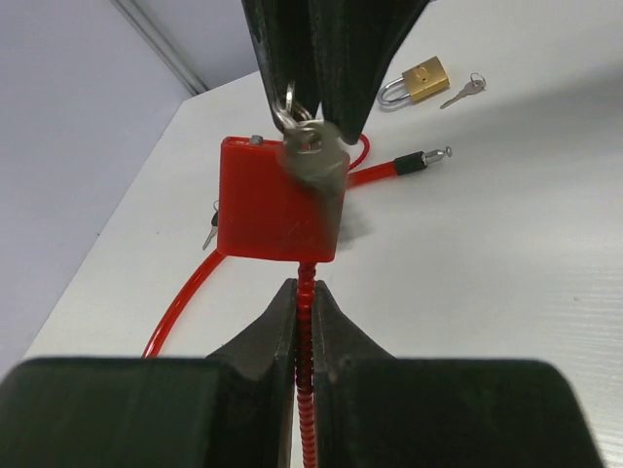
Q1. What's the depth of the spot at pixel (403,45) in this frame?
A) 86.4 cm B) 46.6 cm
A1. B

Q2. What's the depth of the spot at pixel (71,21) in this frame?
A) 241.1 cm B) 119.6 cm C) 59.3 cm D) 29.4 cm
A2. C

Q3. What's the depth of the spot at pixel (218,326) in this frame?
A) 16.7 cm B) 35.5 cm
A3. B

